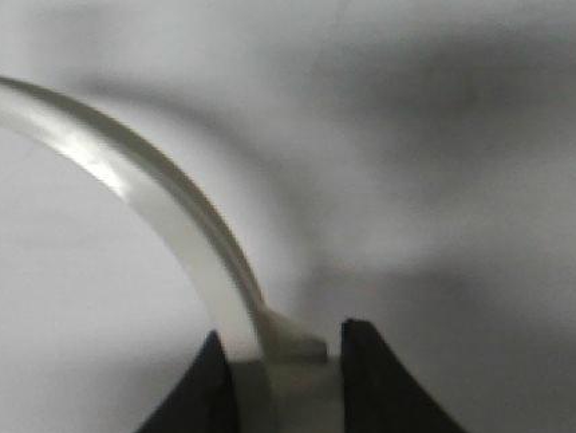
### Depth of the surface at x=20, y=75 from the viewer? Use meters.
~0.149 m

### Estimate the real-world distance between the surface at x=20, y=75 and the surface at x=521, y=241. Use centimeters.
~11.9 cm

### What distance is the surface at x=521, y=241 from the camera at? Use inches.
~5.9 in

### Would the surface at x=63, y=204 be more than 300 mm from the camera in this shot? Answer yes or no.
No

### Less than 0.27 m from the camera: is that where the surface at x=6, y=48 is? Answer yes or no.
Yes

